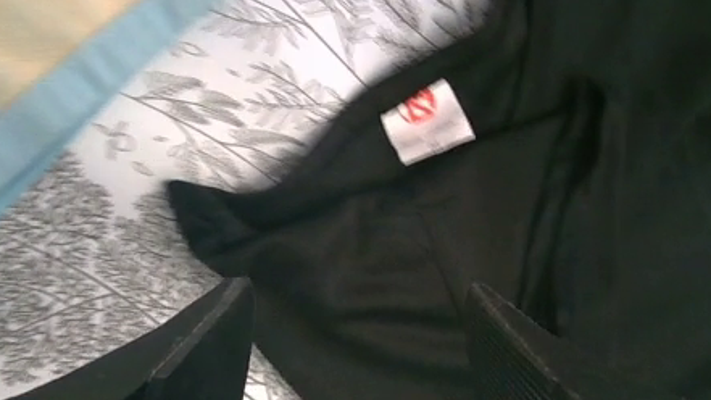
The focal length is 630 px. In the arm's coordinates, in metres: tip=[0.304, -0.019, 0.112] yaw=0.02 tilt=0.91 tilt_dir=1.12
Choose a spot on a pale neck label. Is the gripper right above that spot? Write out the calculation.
Pale neck label: pixel (428, 125)
Spot straight below the gripper: (231, 247)
Gap right in the picture ~ 0.084 m
Gap up in the picture ~ 0.045 m
Picture right, in the arm's axes = (cos(yaw), sin(yaw)) = (cos(0.02), sin(0.02)) = (1.000, 0.020)
Picture up, in the arm's axes = (-sin(yaw), cos(yaw)) = (-0.020, 1.000)
Move = gap right * picture right + gap up * picture up = 0.084 * (1.000, 0.020) + 0.045 * (-0.020, 1.000) = (0.083, 0.047) m
Target = tip + move = (0.304, -0.019) + (0.083, 0.047) = (0.387, 0.028) m
Length of the move = sqrt(0.083**2 + 0.047**2) = 0.095 m
Lined up (within 0.02 m)? 0.095 >= 0.02, so no
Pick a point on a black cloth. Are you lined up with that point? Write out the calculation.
Black cloth: pixel (650, 84)
Spot straight below the gripper: (231, 247)
Gap right in the picture ~ 0.218 m
Gap up in the picture ~ 0.069 m
Picture right, in the arm's axes = (cos(yaw), sin(yaw)) = (cos(0.02), sin(0.02)) = (1.000, 0.020)
Picture up, in the arm's axes = (-sin(yaw), cos(yaw)) = (-0.020, 1.000)
Move = gap right * picture right + gap up * picture up = 0.218 * (1.000, 0.020) + 0.069 * (-0.020, 1.000) = (0.217, 0.073) m
Target = tip + move = (0.304, -0.019) + (0.217, 0.073) = (0.521, 0.054) m
Length of the move = sqrt(0.217**2 + 0.073**2) = 0.229 m
Lined up (within 0.02 m)? 0.229 >= 0.02, so no
